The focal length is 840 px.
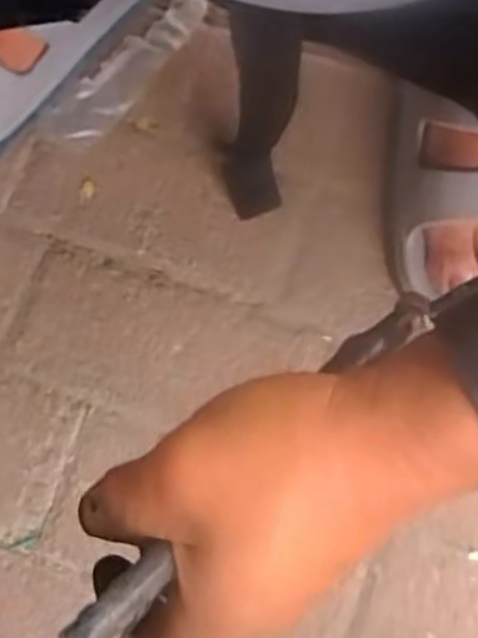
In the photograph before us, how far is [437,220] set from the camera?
0.547 metres

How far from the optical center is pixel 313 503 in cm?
24.4

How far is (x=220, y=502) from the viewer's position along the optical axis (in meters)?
0.243

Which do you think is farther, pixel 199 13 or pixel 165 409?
pixel 199 13

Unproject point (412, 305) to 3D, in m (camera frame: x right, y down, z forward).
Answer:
(0.068, -0.005, 0.337)

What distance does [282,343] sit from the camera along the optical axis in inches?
22.30

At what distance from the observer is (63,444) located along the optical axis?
0.538 m

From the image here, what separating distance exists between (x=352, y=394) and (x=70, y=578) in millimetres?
330

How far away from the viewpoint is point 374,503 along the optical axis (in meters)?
0.244

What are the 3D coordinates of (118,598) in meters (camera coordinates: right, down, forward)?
(-0.036, 0.082, 0.247)

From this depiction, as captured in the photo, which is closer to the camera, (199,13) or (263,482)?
(263,482)

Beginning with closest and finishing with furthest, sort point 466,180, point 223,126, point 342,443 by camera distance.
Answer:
point 342,443
point 466,180
point 223,126

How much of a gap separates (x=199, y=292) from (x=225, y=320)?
27 millimetres

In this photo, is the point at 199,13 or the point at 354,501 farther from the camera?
the point at 199,13

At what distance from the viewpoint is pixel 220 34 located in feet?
2.027

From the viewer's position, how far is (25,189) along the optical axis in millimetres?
583

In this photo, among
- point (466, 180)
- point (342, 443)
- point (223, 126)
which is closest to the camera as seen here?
point (342, 443)

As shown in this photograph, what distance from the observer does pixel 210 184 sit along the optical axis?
0.593m

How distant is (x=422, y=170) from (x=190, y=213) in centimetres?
15.8

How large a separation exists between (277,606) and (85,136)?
1.370ft

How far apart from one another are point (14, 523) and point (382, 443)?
350 millimetres

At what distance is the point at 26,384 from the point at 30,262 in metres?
0.086

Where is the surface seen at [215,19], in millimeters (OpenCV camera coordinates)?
(-18, -225, 620)
